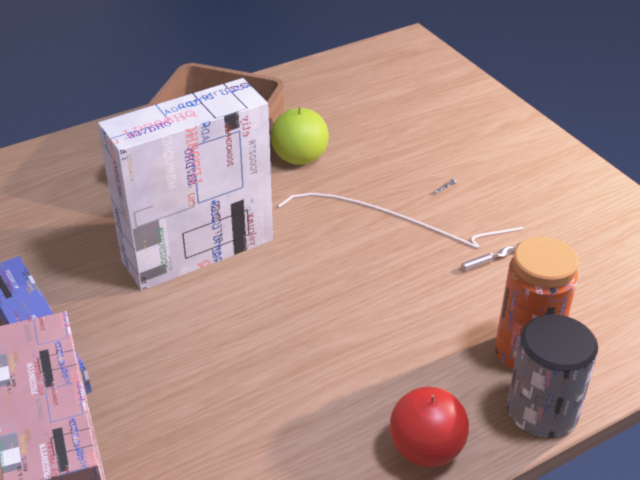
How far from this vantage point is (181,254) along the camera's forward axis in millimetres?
1141

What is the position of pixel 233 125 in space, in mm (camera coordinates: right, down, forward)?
(-95, -126, 1070)

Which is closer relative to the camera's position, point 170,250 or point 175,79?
point 170,250

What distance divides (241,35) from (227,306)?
2.29m

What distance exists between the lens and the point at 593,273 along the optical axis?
1.17 meters

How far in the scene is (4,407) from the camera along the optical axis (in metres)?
0.72

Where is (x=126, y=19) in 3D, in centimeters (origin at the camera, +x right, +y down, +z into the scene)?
(-66.6, -75.9, 335.2)

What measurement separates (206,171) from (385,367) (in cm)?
29.4

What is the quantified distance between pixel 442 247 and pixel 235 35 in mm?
2226

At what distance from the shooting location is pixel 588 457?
77.98 inches

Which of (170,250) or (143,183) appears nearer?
(143,183)

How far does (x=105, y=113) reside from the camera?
291.6 cm

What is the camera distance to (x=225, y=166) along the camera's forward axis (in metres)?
1.10

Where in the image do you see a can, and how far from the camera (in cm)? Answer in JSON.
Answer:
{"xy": [551, 375], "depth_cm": 91.9}

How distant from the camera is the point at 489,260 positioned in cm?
117.4

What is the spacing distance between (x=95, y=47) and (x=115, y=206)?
224.0 centimetres

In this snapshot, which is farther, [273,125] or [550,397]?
[273,125]

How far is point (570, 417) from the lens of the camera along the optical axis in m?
0.96

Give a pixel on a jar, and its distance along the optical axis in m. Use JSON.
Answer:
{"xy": [535, 289], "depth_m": 0.966}
